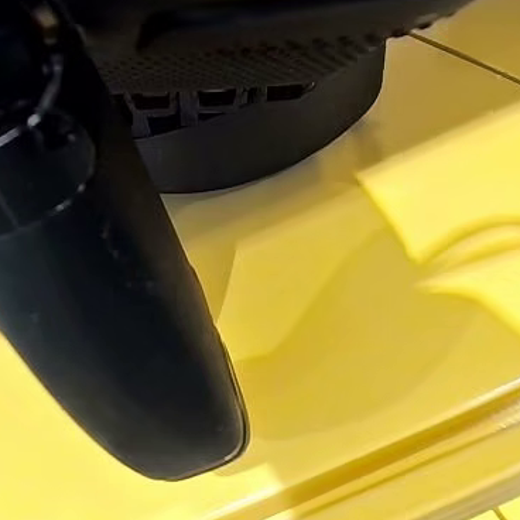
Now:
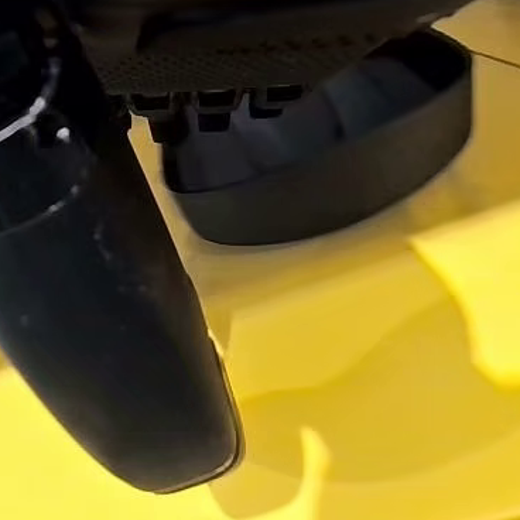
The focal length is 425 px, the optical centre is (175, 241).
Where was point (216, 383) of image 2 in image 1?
on the gripper
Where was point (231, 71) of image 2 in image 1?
on the gripper
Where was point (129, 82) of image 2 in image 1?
on the gripper
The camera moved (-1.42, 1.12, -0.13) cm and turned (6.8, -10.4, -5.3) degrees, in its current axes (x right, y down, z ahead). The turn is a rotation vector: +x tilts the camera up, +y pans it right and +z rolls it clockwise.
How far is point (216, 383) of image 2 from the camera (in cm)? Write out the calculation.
Same point in image 1: it moves with the camera, so can't triangulate
Depth ≈ 8.7 cm
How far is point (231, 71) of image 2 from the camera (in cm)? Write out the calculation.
Same point in image 1: it moves with the camera, so can't triangulate
Depth ≈ 7.0 cm
